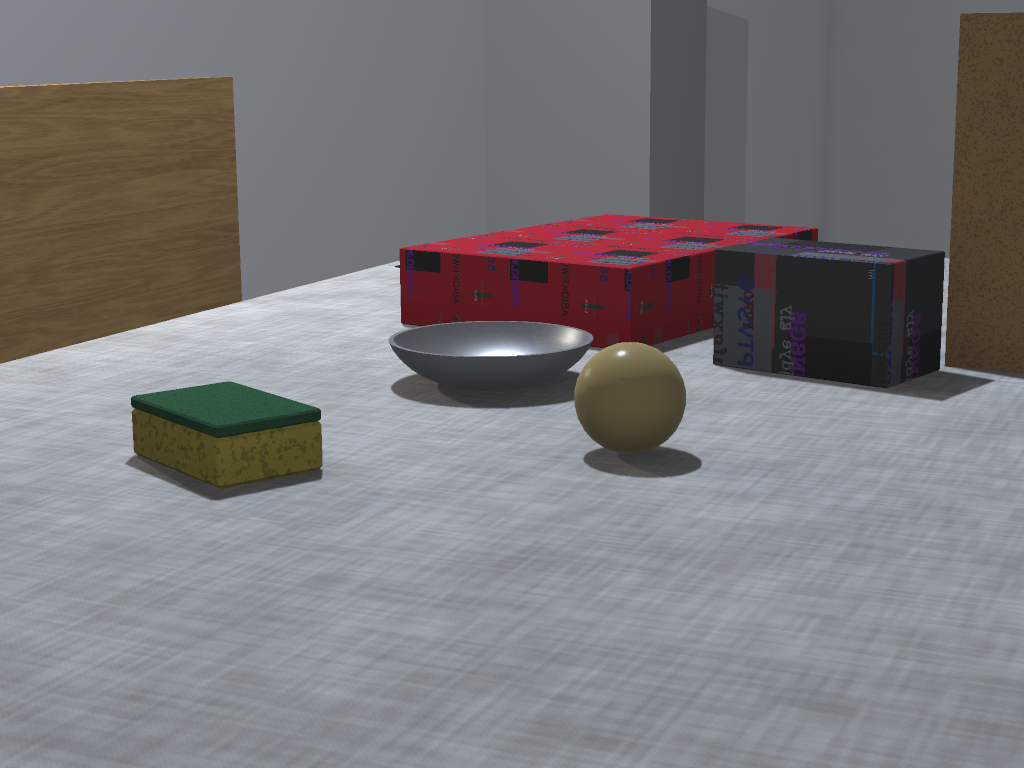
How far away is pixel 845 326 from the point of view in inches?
40.11

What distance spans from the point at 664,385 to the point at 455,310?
0.406 meters

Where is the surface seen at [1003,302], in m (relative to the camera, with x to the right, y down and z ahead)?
(0.306, -0.051, 1.049)

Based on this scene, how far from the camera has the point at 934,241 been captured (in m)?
5.230

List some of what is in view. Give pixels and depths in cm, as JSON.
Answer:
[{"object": "bowl", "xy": [491, 344], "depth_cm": 108.5}, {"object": "box", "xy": [580, 275], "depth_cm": 114.6}]

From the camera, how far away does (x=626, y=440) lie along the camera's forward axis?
0.836m

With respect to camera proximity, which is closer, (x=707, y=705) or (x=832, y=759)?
(x=832, y=759)

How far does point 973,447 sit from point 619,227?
0.537 m

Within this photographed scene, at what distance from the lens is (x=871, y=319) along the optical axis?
1.007 meters

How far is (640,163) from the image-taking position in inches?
153.60

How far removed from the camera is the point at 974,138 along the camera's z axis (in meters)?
1.039

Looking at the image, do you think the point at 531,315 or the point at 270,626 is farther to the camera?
the point at 531,315

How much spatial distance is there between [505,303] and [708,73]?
4.135 m

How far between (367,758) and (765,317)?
610mm

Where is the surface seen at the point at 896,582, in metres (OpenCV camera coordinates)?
(0.149, 0.077, 0.654)

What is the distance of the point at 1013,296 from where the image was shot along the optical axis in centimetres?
104.5

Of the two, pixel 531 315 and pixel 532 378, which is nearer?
pixel 532 378

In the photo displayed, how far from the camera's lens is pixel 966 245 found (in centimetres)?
105.3
